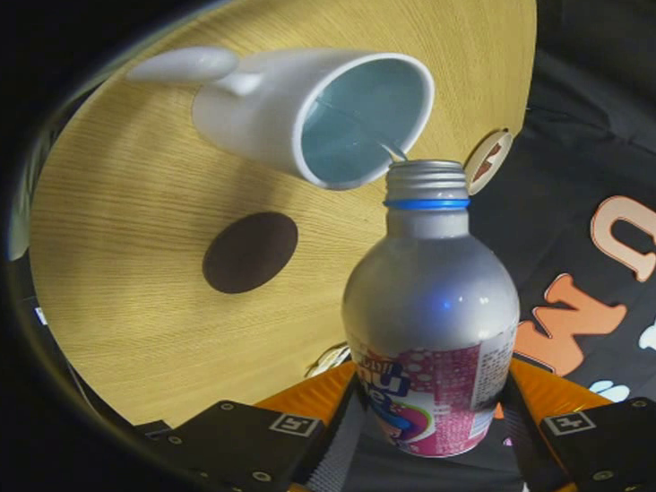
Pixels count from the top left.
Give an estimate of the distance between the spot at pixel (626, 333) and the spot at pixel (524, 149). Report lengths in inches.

30.2in

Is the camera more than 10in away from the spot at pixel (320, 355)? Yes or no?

yes

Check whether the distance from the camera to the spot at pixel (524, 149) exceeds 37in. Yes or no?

no

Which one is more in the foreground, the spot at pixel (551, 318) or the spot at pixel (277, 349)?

the spot at pixel (277, 349)

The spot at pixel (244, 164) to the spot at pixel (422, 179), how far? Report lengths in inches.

5.7in

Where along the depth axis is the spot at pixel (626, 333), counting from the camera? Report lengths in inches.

18.6in

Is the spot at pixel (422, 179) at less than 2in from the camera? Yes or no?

no

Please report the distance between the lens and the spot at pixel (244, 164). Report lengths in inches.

7.6in

